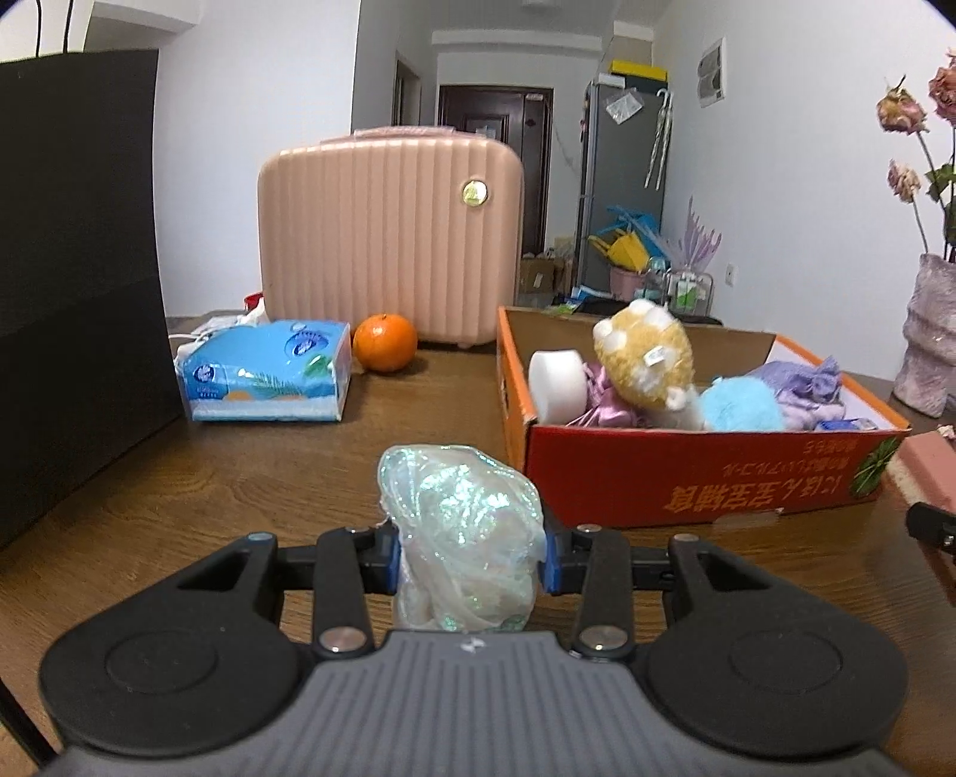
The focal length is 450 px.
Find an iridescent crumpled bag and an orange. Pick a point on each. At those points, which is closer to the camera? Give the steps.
Iridescent crumpled bag: pixel (463, 538), depth ~ 10.7 cm
Orange: pixel (385, 342), depth ~ 42.0 cm
Depths: 10.7 < 42.0
Closer: iridescent crumpled bag
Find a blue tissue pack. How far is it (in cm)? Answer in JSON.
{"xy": [266, 379], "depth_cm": 31.8}
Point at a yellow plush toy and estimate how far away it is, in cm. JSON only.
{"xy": [646, 358], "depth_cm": 23.7}
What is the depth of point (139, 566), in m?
0.188
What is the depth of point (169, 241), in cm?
263.6
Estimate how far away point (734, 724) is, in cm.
3.6
